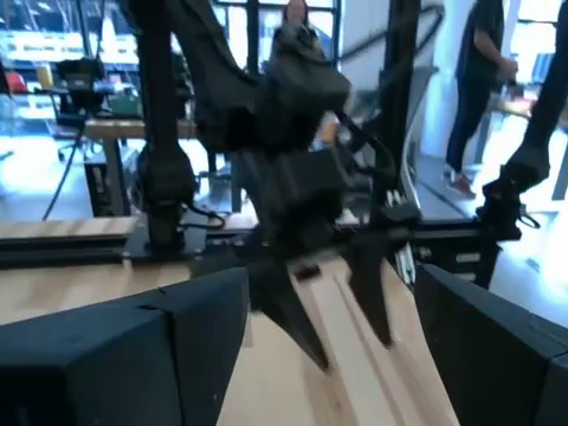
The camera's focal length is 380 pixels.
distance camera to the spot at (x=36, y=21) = 3739mm
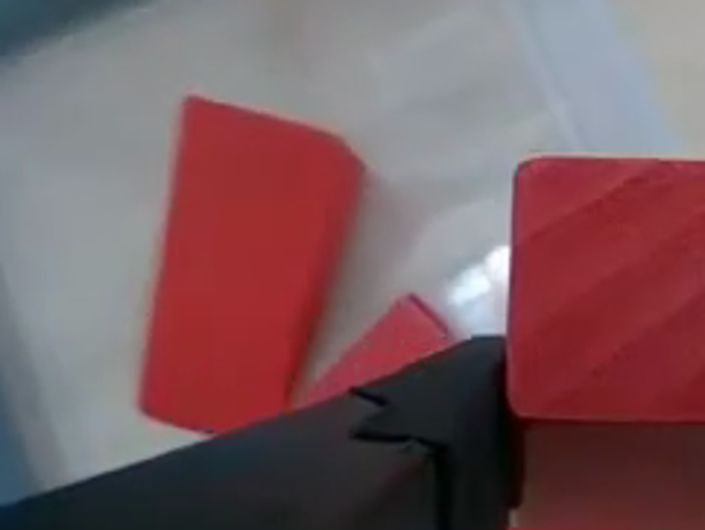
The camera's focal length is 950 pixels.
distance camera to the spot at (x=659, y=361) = 83mm
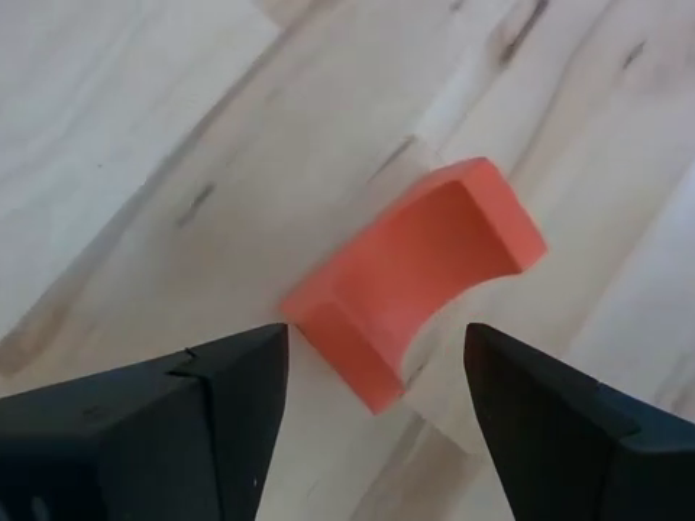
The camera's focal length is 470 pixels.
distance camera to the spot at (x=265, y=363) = 84mm
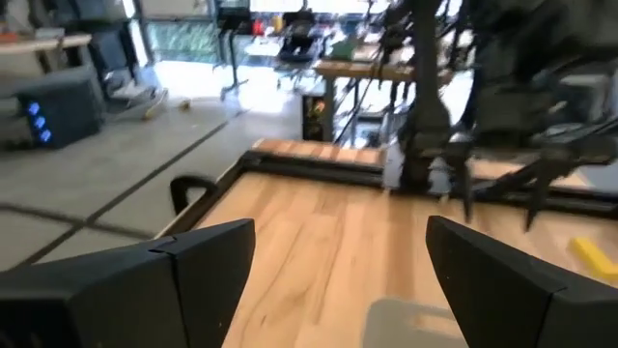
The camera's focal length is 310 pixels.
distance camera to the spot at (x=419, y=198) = 605mm
